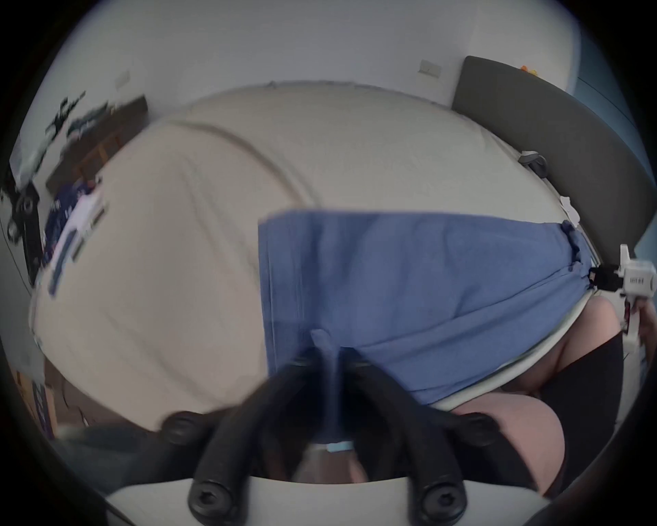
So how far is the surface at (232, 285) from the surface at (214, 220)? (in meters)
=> 0.085 metres
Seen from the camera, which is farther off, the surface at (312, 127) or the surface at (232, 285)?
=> the surface at (312, 127)
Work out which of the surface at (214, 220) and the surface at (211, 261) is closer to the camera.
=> the surface at (211, 261)
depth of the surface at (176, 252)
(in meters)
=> 0.163 metres
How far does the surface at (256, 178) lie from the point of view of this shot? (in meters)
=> 0.224 metres
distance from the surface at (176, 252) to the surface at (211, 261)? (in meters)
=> 0.051 metres
